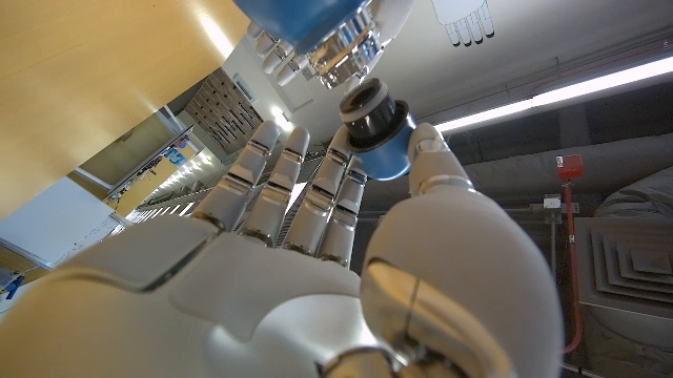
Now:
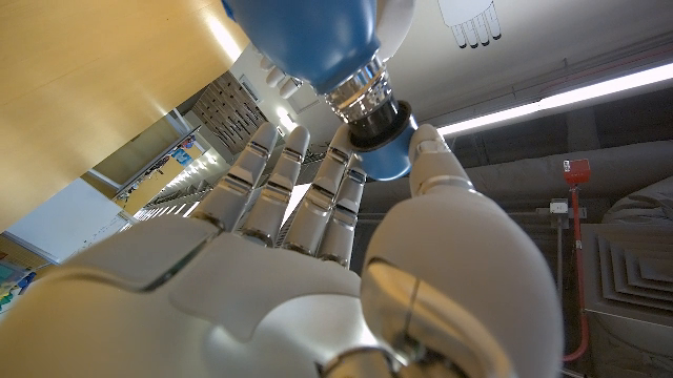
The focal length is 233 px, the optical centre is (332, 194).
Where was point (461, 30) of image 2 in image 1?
[454, 29]
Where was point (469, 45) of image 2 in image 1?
[463, 43]
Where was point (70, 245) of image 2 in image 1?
[60, 247]
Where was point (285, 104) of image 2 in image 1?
[279, 103]
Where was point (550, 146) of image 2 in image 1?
[543, 143]
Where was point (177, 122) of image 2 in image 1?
[170, 121]
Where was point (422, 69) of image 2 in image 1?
[416, 67]
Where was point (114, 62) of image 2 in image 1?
[96, 51]
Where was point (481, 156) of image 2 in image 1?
[475, 154]
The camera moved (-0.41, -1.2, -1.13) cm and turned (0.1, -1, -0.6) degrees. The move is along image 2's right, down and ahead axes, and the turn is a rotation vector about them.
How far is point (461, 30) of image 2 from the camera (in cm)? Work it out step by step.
Match in image 1: (454, 29)
Lens distortion: small, but non-square pixels can throw off triangulation
Depth ≈ 309.1 cm
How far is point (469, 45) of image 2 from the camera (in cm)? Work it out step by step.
Match in image 1: (463, 43)
Lens distortion: small, but non-square pixels can throw off triangulation
Depth ≈ 311.8 cm
